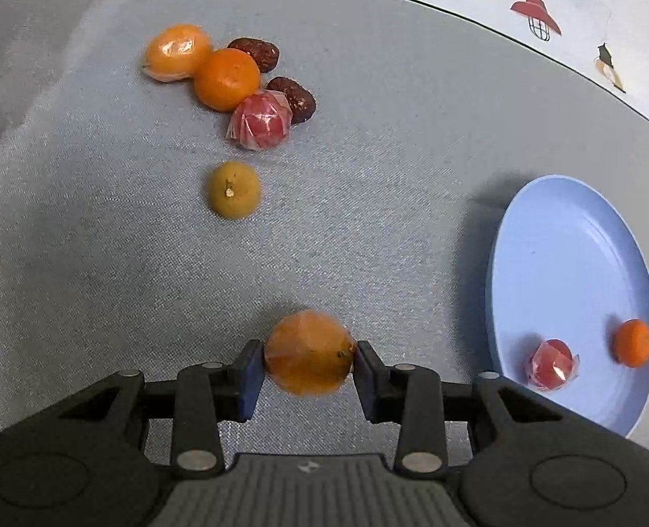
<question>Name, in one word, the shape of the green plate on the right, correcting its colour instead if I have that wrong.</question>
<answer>Blue</answer>
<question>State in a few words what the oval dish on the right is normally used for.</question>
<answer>Serving or holding food</answer>
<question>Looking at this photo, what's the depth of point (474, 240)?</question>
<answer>9.0 in</answer>
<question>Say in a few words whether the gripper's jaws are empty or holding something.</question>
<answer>Holding something</answer>
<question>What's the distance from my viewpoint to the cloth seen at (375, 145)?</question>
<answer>9.1 in</answer>
